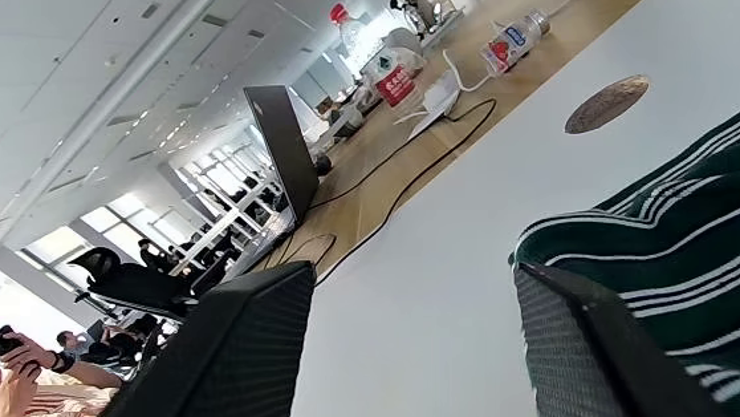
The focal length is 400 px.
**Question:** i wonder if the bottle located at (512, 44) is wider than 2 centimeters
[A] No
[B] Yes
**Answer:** [B] Yes

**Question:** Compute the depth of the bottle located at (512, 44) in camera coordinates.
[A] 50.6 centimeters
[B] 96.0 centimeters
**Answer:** [A] 50.6 centimeters

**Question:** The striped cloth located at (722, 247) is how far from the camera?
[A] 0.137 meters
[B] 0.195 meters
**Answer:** [A] 0.137 meters

